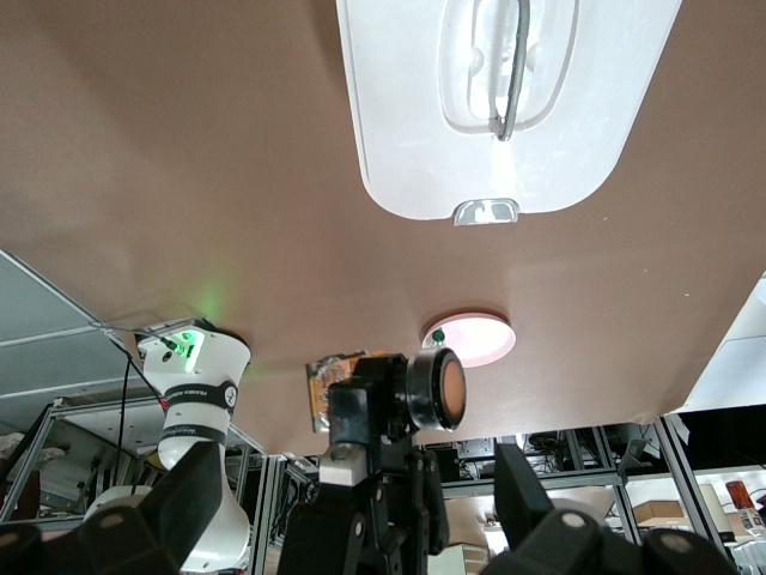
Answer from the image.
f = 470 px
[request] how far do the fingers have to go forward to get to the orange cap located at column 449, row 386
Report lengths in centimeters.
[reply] 12.1 centimeters along the approach axis.
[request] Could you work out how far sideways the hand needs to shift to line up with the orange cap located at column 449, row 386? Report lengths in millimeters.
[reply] It comes to 49 millimeters to the right.
